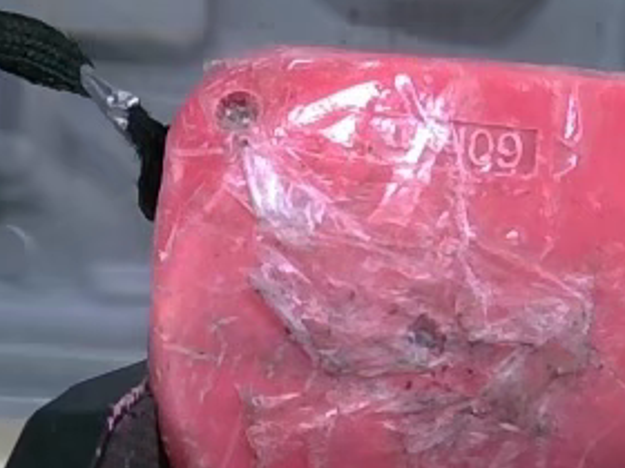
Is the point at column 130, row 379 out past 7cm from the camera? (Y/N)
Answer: Y
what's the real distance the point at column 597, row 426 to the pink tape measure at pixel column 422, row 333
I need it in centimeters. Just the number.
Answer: 2.0
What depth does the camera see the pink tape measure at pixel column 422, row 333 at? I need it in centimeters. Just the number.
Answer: 8.5
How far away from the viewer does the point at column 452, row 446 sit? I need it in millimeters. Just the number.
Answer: 84
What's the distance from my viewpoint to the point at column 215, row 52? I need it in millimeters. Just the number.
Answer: 125
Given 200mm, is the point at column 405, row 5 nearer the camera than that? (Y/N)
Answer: Y
